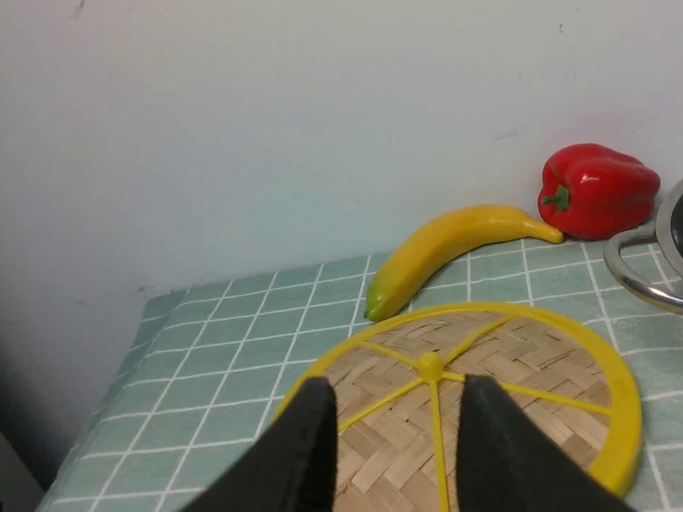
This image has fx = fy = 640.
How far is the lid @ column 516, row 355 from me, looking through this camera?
The camera is 37.3 centimetres from the lid @ column 516, row 355.

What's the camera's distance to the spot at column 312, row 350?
Depth: 48.3 centimetres.

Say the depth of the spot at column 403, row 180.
It's 56.2 centimetres away.

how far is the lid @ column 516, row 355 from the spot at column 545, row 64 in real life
Estimated: 25.2 centimetres.

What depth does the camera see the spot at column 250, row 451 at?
I'd estimate 9.0 centimetres.

